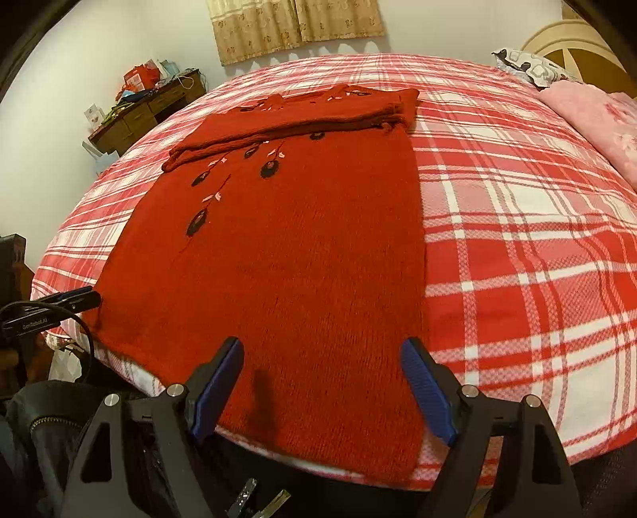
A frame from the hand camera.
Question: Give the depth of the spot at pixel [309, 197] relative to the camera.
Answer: It's about 18.9 centimeters away.

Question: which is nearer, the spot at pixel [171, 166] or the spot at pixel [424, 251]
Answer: The spot at pixel [424, 251] is the nearer one.

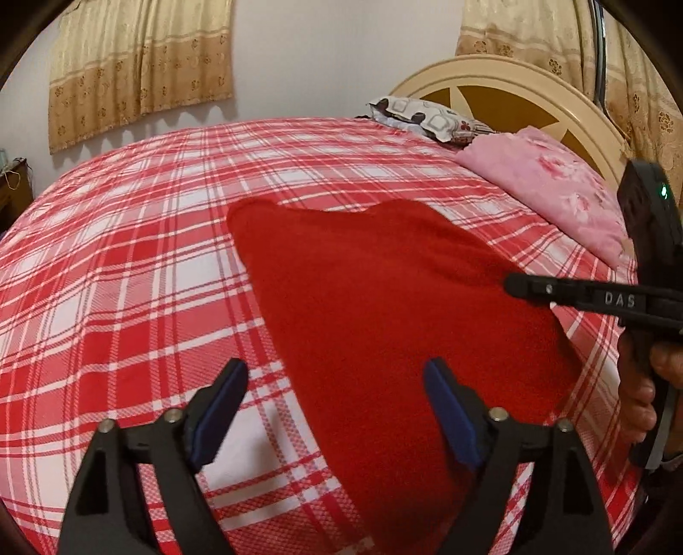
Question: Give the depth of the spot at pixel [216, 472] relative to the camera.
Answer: It's about 10.8 centimeters away.

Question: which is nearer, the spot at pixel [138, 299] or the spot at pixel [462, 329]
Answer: The spot at pixel [462, 329] is the nearer one.

